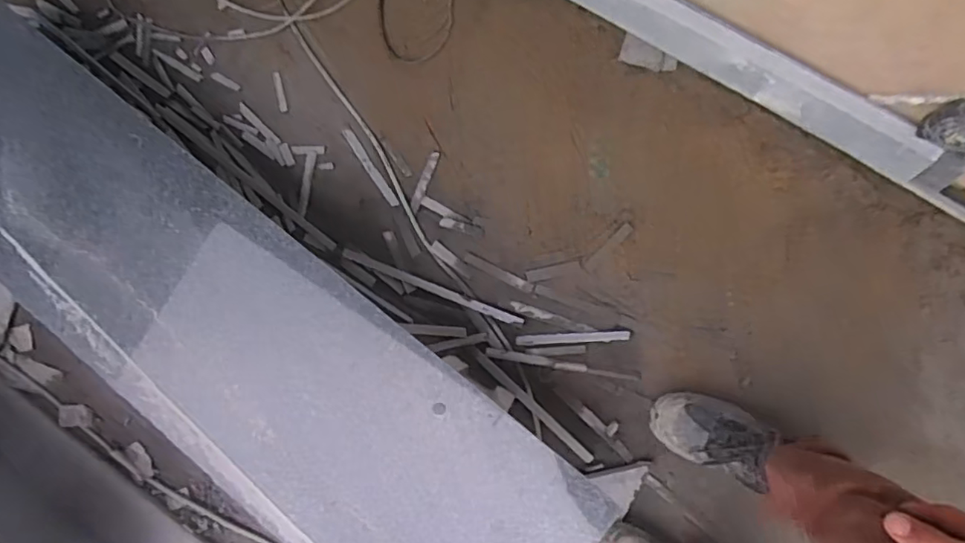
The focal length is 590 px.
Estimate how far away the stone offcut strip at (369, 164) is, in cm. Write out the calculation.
Edge pixels: (344, 128), (396, 206)
Actual size ≈ 18.4 cm
Size in pixels = √((396 − 344)² + (206 − 128)²) = 94 px
Distance = focal length × actual size / size in pixels = 590 × 18.4 / 94 = 115.5 cm
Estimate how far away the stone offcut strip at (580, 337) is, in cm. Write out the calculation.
Edge pixels: (515, 341), (631, 335)
Actual size ≈ 21.3 cm
Size in pixels = √((631 − 515)² + (341 − 335)²) = 116 px
Distance = focal length × actual size / size in pixels = 590 × 21.3 / 116 = 108.3 cm
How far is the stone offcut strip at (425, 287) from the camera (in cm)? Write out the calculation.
Edge pixels: (342, 251), (523, 324)
Actual size ≈ 37.1 cm
Size in pixels = √((523 − 342)² + (324 − 251)²) = 195 px
Distance = focal length × actual size / size in pixels = 590 × 37.1 / 195 = 112.3 cm
